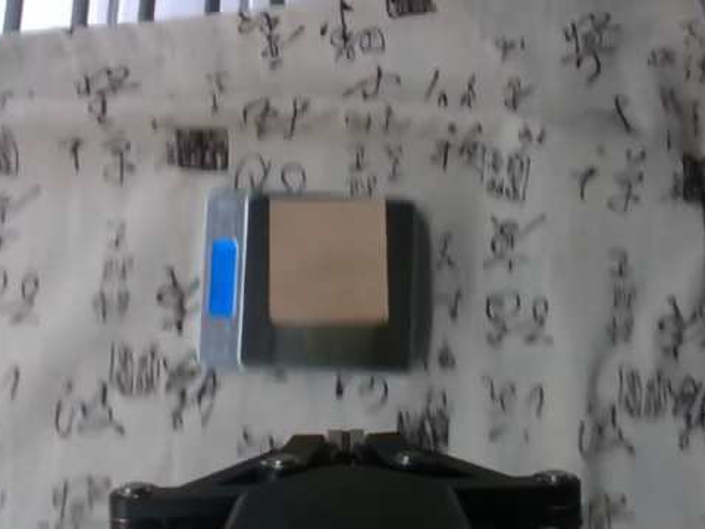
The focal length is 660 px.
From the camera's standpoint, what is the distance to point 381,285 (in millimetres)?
324

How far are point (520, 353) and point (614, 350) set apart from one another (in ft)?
0.19

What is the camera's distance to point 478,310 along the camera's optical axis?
0.40 m

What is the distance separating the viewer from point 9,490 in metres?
0.37

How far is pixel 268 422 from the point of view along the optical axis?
0.38 meters

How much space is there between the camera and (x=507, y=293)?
1.308 ft

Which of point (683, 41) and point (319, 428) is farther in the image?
point (683, 41)

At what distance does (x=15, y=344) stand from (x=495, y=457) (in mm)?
282

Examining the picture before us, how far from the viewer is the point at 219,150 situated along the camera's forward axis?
392 millimetres

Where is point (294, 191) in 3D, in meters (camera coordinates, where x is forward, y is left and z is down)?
(0.397, 0.035, -0.044)

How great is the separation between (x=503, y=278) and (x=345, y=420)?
4.97 inches

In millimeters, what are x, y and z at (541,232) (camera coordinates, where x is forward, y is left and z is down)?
(402, -115, -19)

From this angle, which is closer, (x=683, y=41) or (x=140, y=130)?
(x=140, y=130)

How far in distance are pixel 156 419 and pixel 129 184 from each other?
0.14 meters

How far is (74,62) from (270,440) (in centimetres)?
24.8

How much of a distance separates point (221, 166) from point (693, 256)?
291mm

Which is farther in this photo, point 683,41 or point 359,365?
point 683,41

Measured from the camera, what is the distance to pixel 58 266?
0.38 metres

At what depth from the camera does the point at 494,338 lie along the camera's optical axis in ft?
1.30

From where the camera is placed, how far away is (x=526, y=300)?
39.9 cm

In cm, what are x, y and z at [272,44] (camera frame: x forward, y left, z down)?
(40.0, 4.8, -13.2)
